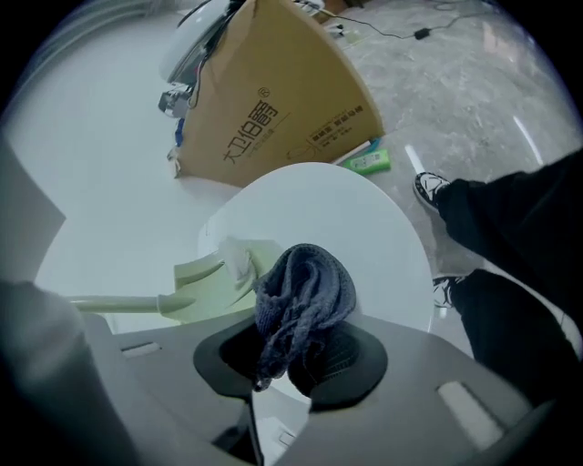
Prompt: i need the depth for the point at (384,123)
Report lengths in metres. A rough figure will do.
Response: 0.41 metres

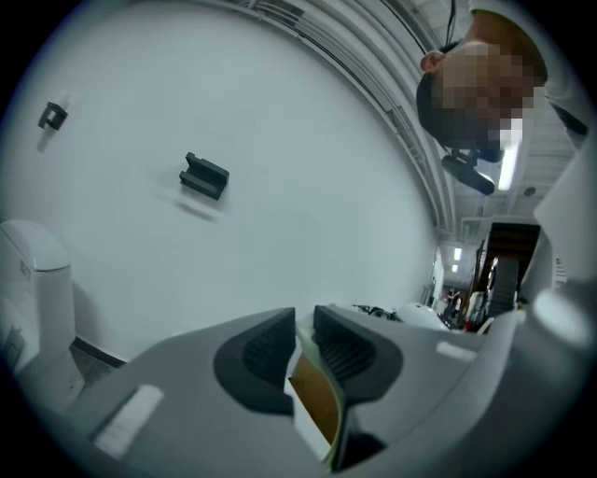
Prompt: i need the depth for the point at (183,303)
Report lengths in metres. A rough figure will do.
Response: 0.46 metres

